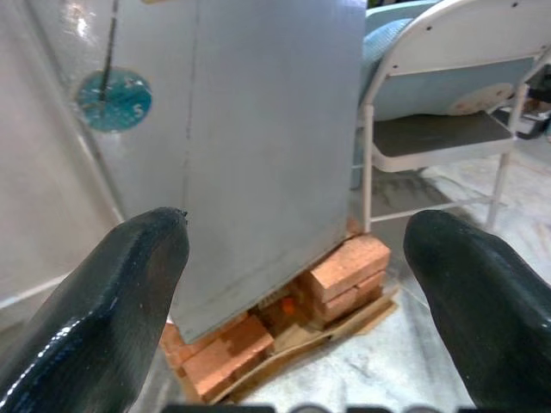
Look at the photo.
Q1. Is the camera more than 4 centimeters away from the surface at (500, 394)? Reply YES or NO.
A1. YES

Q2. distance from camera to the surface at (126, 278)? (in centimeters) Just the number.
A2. 6.4

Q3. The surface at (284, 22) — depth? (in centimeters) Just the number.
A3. 46.8

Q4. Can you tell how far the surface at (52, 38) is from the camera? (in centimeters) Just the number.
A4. 32.2

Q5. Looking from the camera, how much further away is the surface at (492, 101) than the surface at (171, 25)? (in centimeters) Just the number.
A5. 53.8

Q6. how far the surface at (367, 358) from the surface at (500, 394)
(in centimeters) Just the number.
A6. 89.6

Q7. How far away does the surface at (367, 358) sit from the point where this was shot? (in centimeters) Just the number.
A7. 87.3

